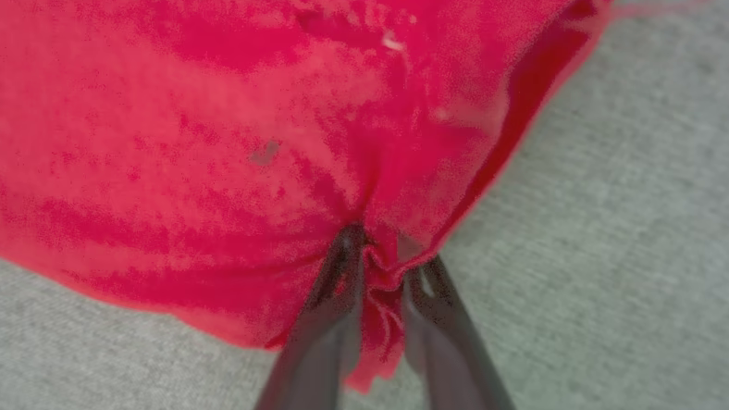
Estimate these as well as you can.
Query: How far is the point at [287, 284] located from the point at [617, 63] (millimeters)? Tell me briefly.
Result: The point at [287, 284] and the point at [617, 63] sit about 78 mm from each other.
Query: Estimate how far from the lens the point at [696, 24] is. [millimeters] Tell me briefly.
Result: From the lens, the point at [696, 24] is about 77 mm away.
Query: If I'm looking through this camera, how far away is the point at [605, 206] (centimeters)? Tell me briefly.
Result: The point at [605, 206] lies at roughly 8.6 cm from the camera.
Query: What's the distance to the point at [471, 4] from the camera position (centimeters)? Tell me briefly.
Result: In this image, the depth of the point at [471, 4] is roughly 7.6 cm.
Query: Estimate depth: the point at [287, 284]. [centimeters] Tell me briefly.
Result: In camera coordinates, the point at [287, 284] has a depth of 9.9 cm.
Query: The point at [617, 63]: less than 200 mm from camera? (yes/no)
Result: yes
